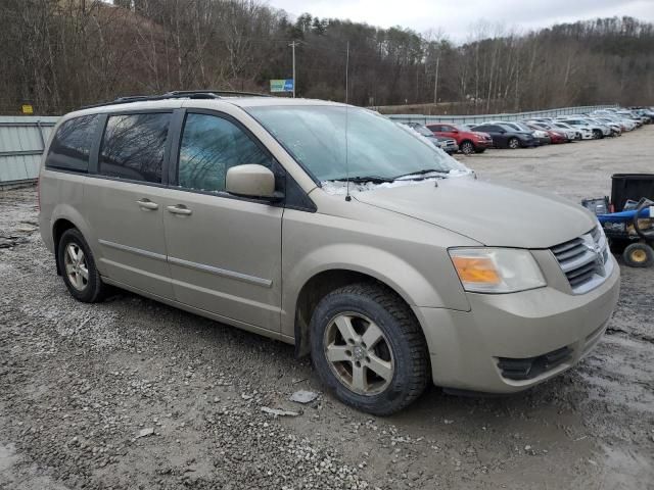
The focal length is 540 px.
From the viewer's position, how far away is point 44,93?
19578 millimetres

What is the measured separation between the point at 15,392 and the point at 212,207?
66.4 inches

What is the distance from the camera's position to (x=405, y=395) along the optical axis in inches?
112

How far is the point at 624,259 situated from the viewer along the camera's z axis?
19.7 feet

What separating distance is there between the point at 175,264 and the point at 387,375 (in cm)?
178

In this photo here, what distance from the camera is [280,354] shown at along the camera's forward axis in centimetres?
385

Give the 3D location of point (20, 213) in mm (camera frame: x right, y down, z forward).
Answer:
(-5528, -563, 9727)

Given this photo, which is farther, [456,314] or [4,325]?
[4,325]

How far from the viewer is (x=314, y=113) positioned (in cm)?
381

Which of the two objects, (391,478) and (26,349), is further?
(26,349)

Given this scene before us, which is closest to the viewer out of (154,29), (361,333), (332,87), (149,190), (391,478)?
(391,478)

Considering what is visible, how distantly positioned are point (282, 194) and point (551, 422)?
1975 mm

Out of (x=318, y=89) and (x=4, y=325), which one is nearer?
(x=4, y=325)

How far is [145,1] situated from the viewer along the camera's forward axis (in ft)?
88.6

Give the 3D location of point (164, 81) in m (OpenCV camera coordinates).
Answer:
(-8.26, -8.31, 27.30)

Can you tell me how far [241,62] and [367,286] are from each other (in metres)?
33.9

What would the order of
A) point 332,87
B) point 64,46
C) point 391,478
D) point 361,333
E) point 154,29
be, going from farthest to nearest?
1. point 332,87
2. point 154,29
3. point 64,46
4. point 361,333
5. point 391,478

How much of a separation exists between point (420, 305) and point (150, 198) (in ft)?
7.27

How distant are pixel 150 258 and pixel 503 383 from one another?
8.68 feet

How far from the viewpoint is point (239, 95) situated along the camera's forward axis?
4.29 metres

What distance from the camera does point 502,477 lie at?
254 centimetres

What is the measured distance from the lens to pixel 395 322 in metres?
2.78

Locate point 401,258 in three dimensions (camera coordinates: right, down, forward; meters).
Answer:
(0.38, 0.07, 2.74)
